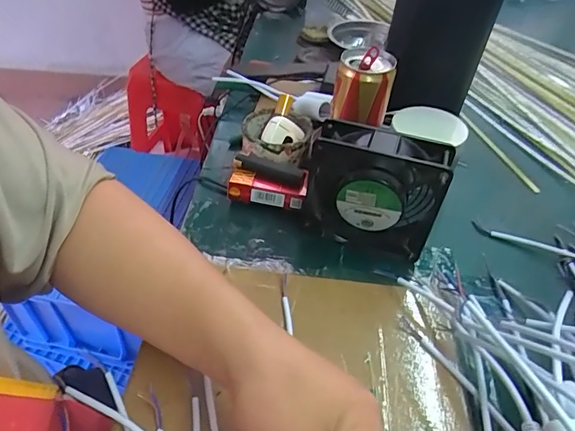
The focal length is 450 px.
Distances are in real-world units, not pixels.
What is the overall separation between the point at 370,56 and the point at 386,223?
6.42 inches

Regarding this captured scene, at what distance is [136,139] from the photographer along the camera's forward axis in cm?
138.6

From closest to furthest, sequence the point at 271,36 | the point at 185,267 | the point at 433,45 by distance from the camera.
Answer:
1. the point at 185,267
2. the point at 433,45
3. the point at 271,36

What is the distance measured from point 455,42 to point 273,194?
0.325m

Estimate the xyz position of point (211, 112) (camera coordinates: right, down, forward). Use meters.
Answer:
(-0.134, -0.179, 0.773)

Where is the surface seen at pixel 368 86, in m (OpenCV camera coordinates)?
(0.078, -0.124, 0.436)

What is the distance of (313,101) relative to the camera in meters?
0.557

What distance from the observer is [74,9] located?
1.288 meters

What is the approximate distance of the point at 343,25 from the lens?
0.783 meters

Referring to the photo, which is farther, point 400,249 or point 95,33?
point 95,33

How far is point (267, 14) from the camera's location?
3.032 ft

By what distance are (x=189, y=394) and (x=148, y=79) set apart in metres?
1.099

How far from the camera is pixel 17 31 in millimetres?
1406

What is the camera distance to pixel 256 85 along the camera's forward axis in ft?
2.031

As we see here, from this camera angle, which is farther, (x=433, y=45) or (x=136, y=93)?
(x=136, y=93)

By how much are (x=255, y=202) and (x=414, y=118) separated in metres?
0.212

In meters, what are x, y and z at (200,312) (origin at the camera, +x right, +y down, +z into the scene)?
(-0.057, 0.063, 0.288)

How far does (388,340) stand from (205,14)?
100.4cm

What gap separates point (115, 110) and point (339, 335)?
5.085 feet

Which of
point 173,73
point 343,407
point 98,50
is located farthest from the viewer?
point 98,50

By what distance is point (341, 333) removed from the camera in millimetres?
388

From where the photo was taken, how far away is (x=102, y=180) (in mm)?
363

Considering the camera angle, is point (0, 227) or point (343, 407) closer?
point (343, 407)
